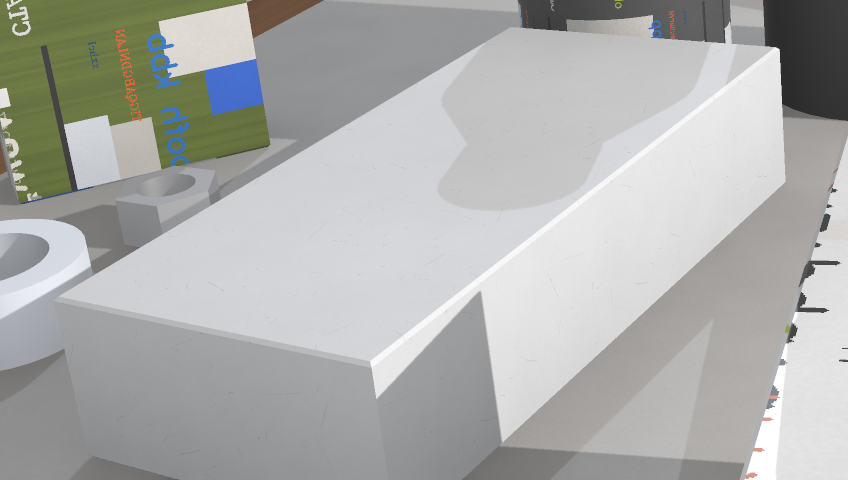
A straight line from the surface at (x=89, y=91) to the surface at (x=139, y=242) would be 6.1cm long.
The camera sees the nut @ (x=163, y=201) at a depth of 47.9cm.
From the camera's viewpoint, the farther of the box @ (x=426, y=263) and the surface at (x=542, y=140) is the surface at (x=542, y=140).
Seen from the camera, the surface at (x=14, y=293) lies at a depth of 42.2cm.
